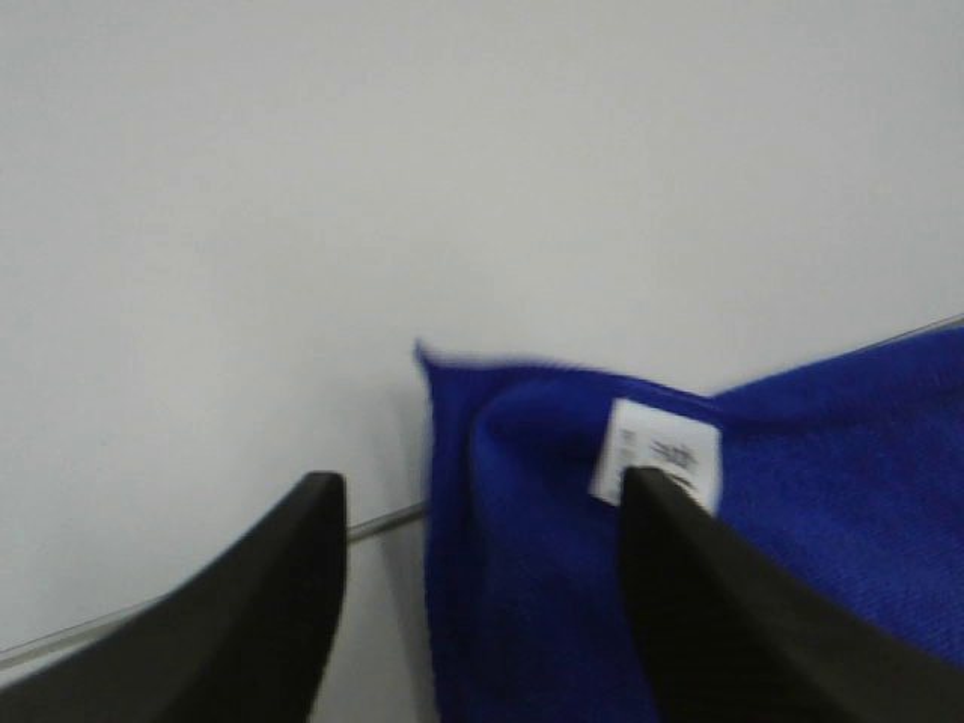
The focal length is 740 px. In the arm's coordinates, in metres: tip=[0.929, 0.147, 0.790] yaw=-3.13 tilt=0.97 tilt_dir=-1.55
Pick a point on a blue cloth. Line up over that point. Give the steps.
Blue cloth: pixel (845, 445)
Going straight down, the gripper lands at: (475, 619)
Error right in the image ≈ 0.098 m
Error up in the image ≈ 0.045 m
Image right, in the arm's axes = (cos(yaw), sin(yaw)) = (cos(-3.13), sin(-3.13)) = (-1.000, -0.012)
Image up, in the arm's axes = (-sin(yaw), cos(yaw)) = (0.012, -1.000)
Move = error right * image right + error up * image up = 0.098 * (-1.000, -0.012) + 0.045 * (0.012, -1.000) = (-0.097, -0.046) m
Target = tip + move = (0.929, 0.147) + (-0.097, -0.046) = (0.832, 0.101) m
Length of the move = sqrt((-0.097)^2 + (-0.046)^2) = 0.107 m
Lined up before moving (within 0.02 m)? 0.107 >= 0.02, so no
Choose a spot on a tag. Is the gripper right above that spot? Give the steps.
Tag: pixel (643, 436)
Going straight down, the gripper lands at: (475, 619)
Error right in the image ≈ 0.045 m
Error up in the image ≈ 0.046 m
Image right, in the arm's axes = (cos(yaw), sin(yaw)) = (cos(-3.13), sin(-3.13)) = (-1.000, -0.012)
Image up, in the arm's axes = (-sin(yaw), cos(yaw)) = (0.012, -1.000)
Move = error right * image right + error up * image up = 0.045 * (-1.000, -0.012) + 0.046 * (0.012, -1.000) = (-0.044, -0.047) m
Target = tip + move = (0.929, 0.147) + (-0.044, -0.047) = (0.885, 0.100) m
Length of the move = sqrt((-0.044)^2 + (-0.047)^2) = 0.064 m
Lined up (within 0.02 m)? 0.064 >= 0.02, so no
